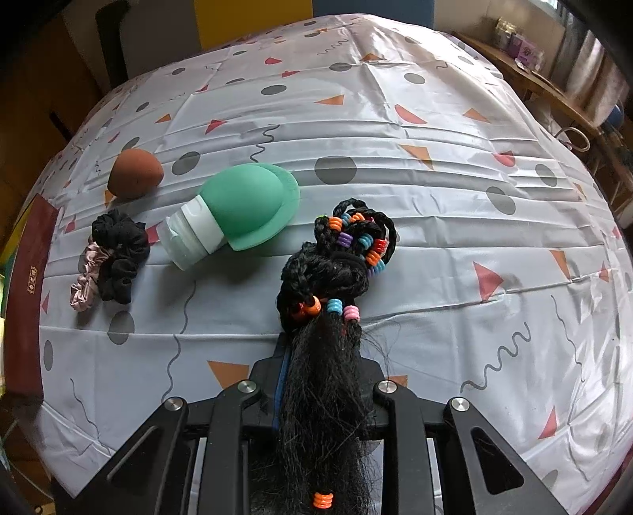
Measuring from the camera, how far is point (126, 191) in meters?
0.157

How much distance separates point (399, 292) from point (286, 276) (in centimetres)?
6.6

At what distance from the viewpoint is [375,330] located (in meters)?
0.125

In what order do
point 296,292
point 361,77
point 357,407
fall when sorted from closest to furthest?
point 357,407 < point 296,292 < point 361,77

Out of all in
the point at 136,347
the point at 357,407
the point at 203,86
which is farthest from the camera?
the point at 203,86

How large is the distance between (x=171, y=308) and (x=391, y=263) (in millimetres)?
140

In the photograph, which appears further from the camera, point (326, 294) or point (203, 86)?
point (203, 86)

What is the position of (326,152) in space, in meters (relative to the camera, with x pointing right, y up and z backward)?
(0.009, 0.097, -0.174)

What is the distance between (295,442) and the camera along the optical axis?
0.207 feet

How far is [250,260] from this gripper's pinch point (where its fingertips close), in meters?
0.064

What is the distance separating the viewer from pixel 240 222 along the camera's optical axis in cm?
12.9

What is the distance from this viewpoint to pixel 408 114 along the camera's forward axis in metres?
0.191

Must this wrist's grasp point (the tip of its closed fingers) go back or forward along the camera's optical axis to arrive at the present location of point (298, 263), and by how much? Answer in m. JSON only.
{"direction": "back", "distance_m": 0.023}

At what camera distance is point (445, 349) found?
118 millimetres

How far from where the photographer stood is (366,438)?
64mm

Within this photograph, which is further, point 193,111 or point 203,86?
point 203,86

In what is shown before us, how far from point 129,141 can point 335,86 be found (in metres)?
0.280

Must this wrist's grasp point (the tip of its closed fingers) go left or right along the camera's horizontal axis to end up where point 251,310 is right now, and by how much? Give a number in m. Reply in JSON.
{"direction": "left", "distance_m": 0.037}

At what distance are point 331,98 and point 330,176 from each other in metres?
0.124

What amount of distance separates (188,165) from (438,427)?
24.9cm

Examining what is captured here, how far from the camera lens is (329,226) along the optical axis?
11.6 centimetres

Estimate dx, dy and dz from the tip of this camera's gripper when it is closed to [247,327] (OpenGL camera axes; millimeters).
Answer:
(-38, 8, -1)

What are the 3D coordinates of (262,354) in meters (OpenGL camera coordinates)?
(-0.028, -0.042, -0.124)

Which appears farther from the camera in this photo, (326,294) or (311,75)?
(311,75)

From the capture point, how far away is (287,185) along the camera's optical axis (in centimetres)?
14.6

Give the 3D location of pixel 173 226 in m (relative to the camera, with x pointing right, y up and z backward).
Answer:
(-0.080, 0.029, -0.120)

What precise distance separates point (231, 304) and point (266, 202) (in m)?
0.062
